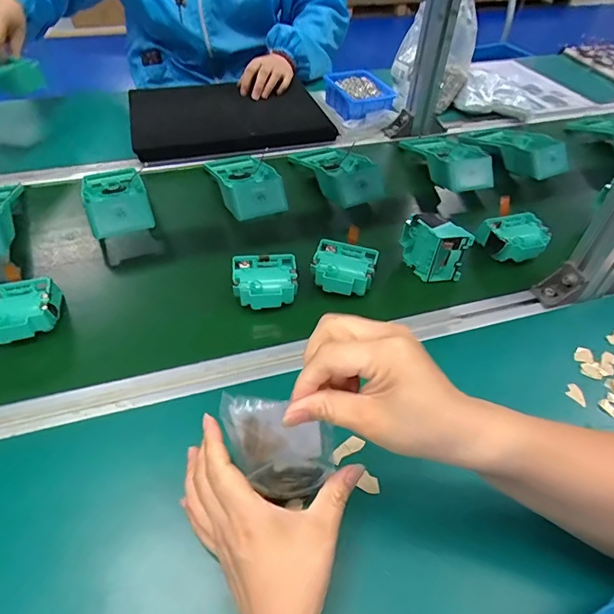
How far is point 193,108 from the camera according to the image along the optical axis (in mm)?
823

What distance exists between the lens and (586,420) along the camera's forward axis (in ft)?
1.455

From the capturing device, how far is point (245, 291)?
50.0 centimetres

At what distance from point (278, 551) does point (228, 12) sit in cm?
101.3

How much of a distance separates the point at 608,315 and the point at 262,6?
2.922 feet

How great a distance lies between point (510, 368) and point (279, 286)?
266 millimetres

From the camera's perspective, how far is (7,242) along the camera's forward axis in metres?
0.557

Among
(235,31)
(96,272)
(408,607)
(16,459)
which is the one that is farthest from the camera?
(235,31)

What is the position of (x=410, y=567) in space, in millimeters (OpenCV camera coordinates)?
(85, 215, 370)

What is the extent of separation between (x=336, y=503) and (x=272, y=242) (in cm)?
39.4

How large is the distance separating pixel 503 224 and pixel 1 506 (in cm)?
62.8

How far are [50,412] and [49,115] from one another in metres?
0.702

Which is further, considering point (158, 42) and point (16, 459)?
point (158, 42)

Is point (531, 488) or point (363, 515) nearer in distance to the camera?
point (531, 488)

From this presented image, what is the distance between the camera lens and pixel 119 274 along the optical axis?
57.8 centimetres

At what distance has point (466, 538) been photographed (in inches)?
14.95

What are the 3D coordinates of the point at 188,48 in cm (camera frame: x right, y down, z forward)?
(-25.0, -54.7, 94.8)

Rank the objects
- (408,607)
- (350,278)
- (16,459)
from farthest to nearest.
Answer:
(350,278) > (16,459) > (408,607)

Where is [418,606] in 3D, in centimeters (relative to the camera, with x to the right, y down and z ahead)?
(8.8, 23.7, 35.5)

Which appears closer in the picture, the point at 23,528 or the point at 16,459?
the point at 23,528

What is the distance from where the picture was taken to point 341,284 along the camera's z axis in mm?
524

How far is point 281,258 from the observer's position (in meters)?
0.535

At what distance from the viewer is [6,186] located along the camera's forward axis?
25.48 inches
